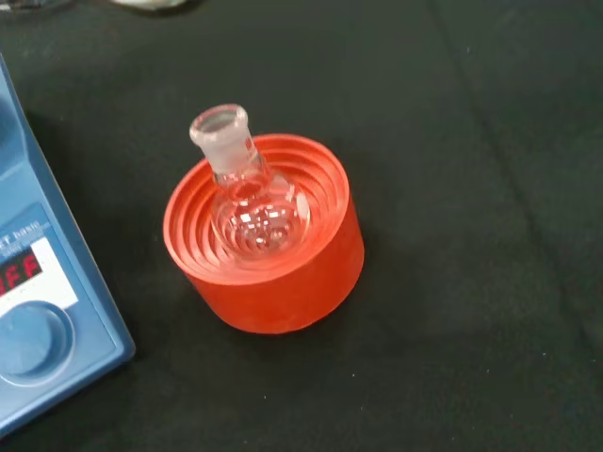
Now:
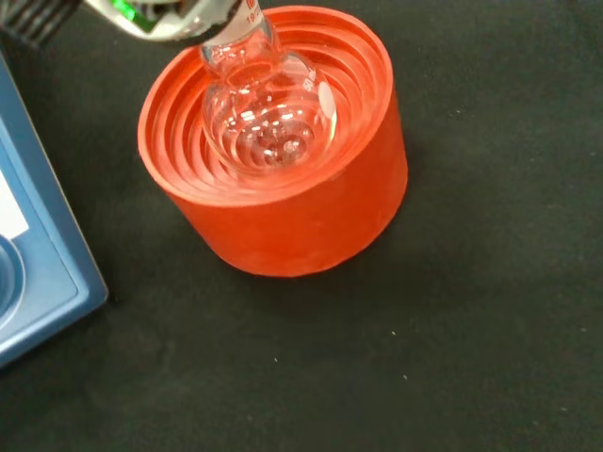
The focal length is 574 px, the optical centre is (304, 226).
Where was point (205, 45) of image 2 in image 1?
[217, 173]
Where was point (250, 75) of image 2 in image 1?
[247, 191]
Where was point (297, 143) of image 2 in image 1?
[281, 233]
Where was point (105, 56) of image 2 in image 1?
[126, 156]
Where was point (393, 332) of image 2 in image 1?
[353, 374]
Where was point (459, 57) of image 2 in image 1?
[401, 165]
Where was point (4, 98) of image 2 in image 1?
[55, 198]
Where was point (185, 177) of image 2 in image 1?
[198, 261]
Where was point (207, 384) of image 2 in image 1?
[213, 418]
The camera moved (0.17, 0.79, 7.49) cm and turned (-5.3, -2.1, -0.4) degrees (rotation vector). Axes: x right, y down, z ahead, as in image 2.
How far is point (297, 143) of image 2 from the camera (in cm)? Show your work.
Match in image 1: (281, 233)
Lens distortion: small
Without the rotation = (281, 233) rotated by (5.3, 2.1, 0.4) degrees = (302, 180)
Shift in y = 180 - 143 = 37 px
Pixels from centre = 180 - 226 = -46 px
Depth = (focal length × move down - pixels from centre × move ahead) / shift = (574 × 0.79 - (-46) × 7.49) / 37 = (453.46 - (-344.54)) / 37 = 798 / 37 = 21.6 cm
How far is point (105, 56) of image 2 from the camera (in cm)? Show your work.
Match in image 1: (126, 156)
Lens distortion: small
Without the rotation = (126, 156) rotated by (5.3, 2.1, 0.4) degrees = (147, 101)
Shift in y = 101 - 56 = 45 px
Pixels from centre = 101 - 226 = -125 px
Depth = (focal length × move down - pixels from centre × move ahead) / shift = (574 × 0.79 - (-125) × 7.49) / 45 = (453.46 - (-936.25)) / 45 = 1389.71 / 45 = 30.9 cm
